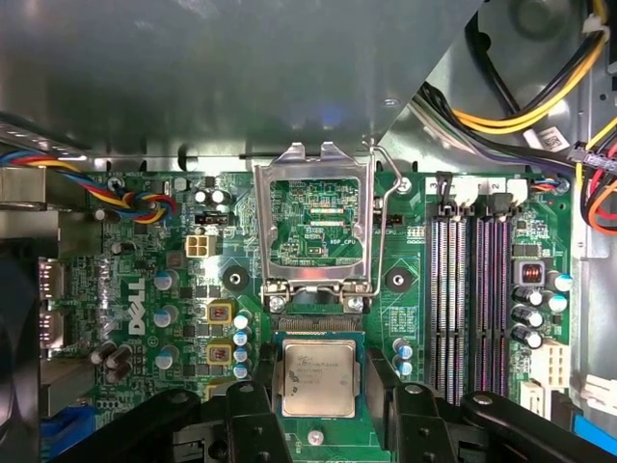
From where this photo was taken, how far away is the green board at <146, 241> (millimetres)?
The green board at <146, 241> sits about 177 mm away.
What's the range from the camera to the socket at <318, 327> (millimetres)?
175 mm, roughly.
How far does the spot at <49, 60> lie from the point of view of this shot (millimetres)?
Close to 81 mm.
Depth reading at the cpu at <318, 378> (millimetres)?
I'd say 159 mm.
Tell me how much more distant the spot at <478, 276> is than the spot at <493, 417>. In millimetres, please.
Just about 72 mm.
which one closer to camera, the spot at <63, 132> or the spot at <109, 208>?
It's the spot at <63, 132>.
